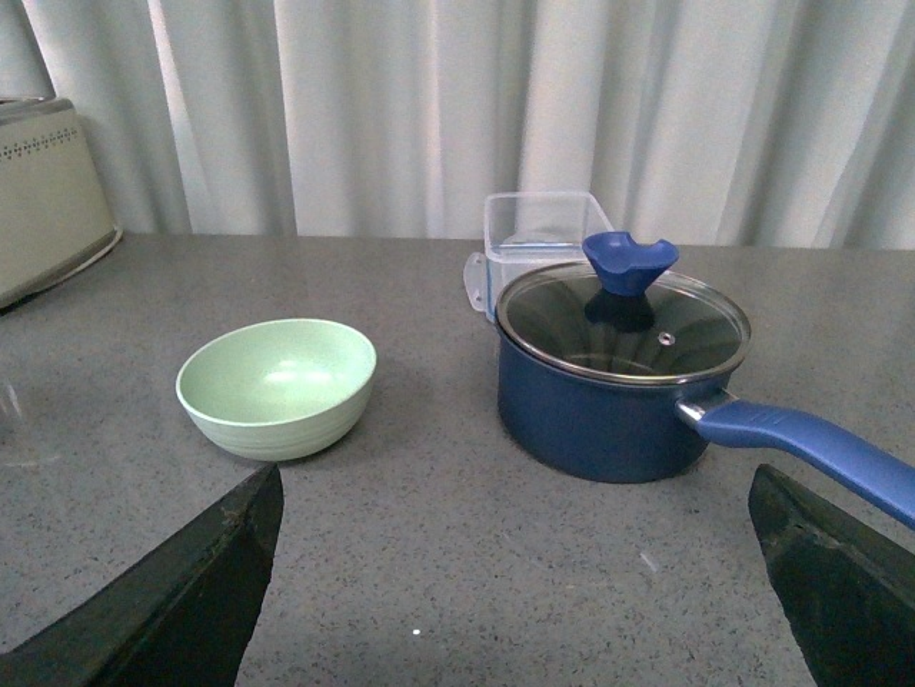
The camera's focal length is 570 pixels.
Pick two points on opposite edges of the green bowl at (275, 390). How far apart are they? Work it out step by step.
True size: about 12.7 cm
Edges: (176, 390), (371, 390)
Apparent size = 371 - 176 = 195 px
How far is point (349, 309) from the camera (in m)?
0.595
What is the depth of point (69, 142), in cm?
65.7
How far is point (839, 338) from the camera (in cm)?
54.8
